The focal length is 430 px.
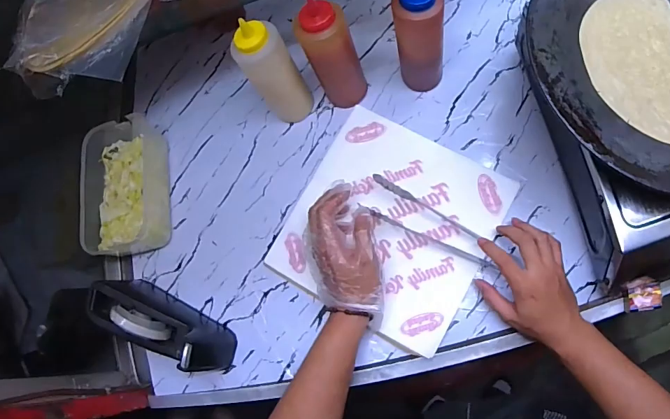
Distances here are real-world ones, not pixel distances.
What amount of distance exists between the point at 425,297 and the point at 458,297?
0.133 feet

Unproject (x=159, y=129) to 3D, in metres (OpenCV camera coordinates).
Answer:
(-0.302, -0.127, 0.674)

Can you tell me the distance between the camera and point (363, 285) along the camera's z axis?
47.4 cm

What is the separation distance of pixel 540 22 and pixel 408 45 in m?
0.157

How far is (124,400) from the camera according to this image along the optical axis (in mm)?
529

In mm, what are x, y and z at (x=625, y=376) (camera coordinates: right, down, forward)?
(304, 192, 364)

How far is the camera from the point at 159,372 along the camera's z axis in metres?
0.588

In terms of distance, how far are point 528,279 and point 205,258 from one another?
43.6 centimetres

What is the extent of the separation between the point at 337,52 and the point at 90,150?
0.438m

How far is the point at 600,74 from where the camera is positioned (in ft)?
1.257

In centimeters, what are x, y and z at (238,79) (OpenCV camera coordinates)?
(-16.2, -20.3, 66.0)

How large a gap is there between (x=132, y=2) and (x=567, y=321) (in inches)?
23.47

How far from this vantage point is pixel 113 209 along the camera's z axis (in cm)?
62.6

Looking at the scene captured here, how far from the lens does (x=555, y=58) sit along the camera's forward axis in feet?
1.283

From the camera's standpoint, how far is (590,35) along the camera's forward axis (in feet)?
1.299

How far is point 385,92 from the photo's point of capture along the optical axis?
597 millimetres

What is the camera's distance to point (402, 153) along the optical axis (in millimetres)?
568
